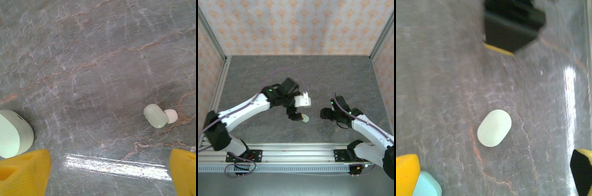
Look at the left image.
If the hand keeps moving straight where it points, how far until the fingertips are level with the case at (6, 133) in centimetres? Leave out the unit.
Answer:
6.5
Which side would I find the case at (6, 133) on relative to my fingers, left or right?
Answer:
left
